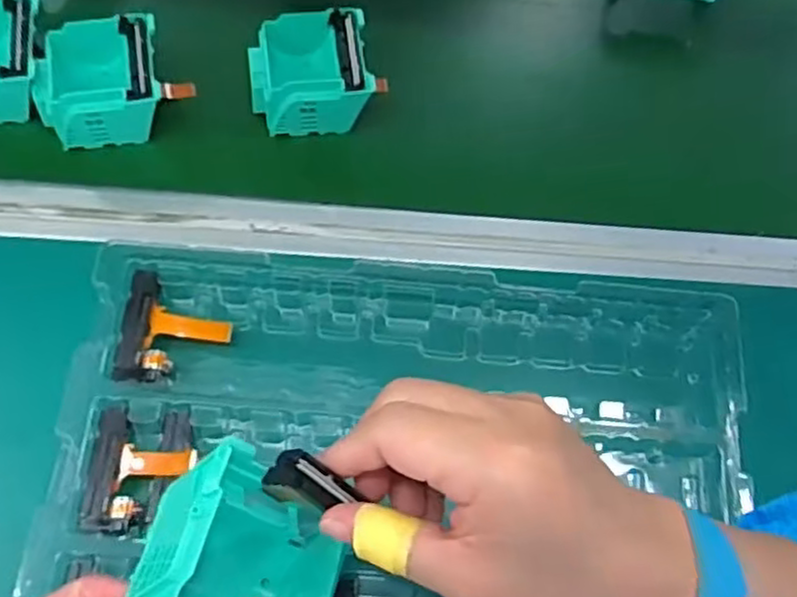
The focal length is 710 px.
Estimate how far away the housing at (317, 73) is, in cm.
48.6
